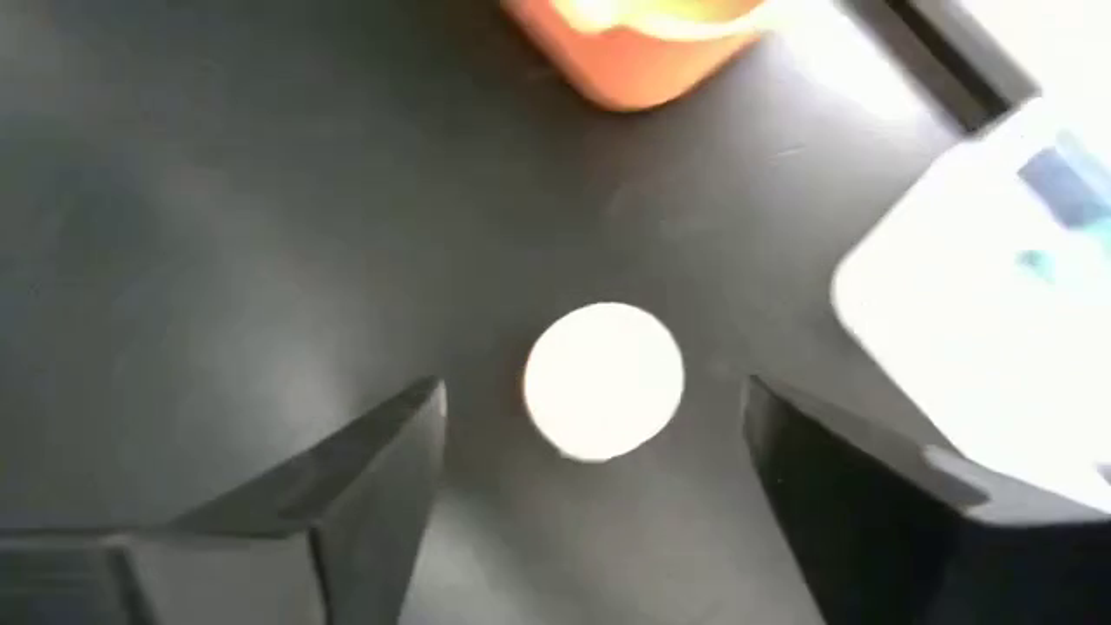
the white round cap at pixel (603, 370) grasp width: 4.9 centimeters
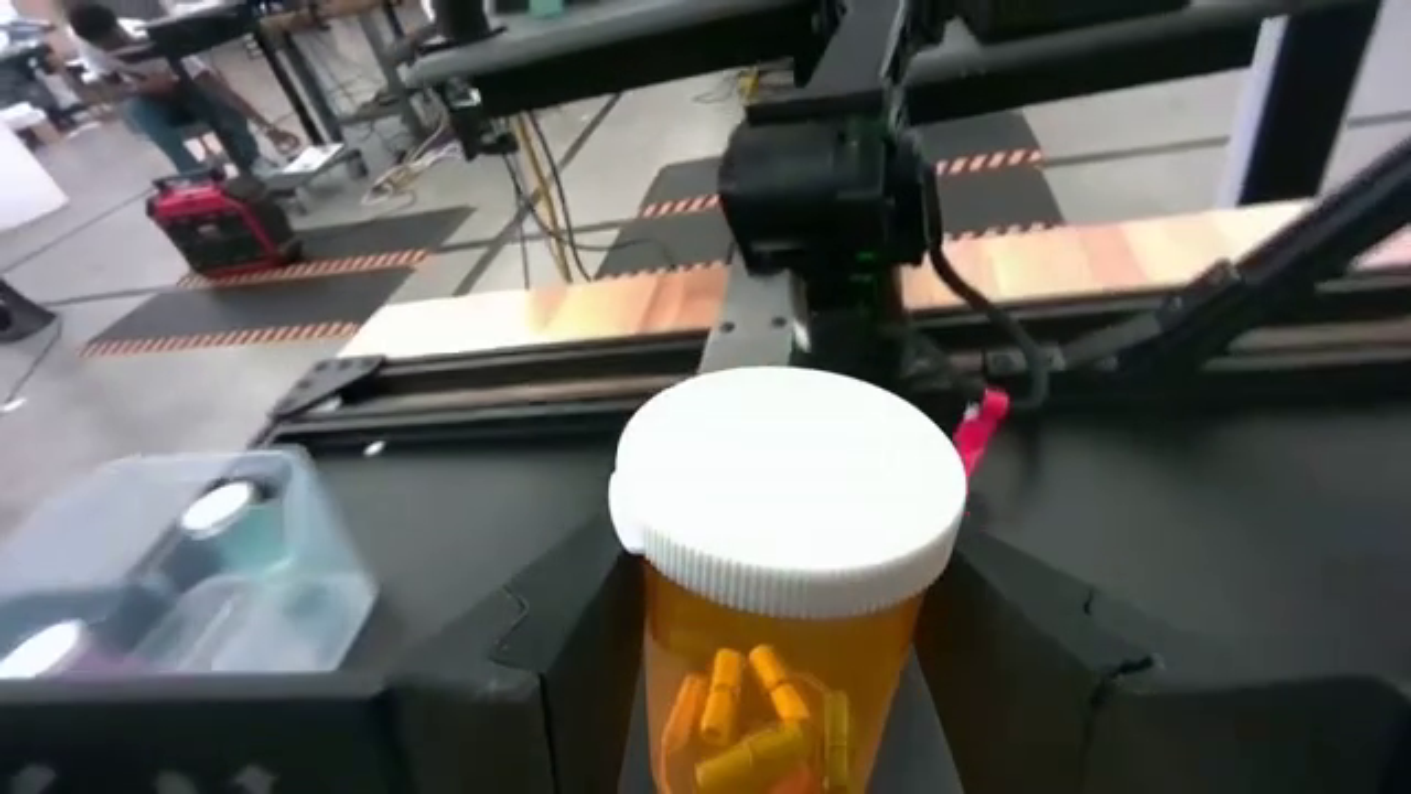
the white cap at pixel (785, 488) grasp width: 4.2 centimeters
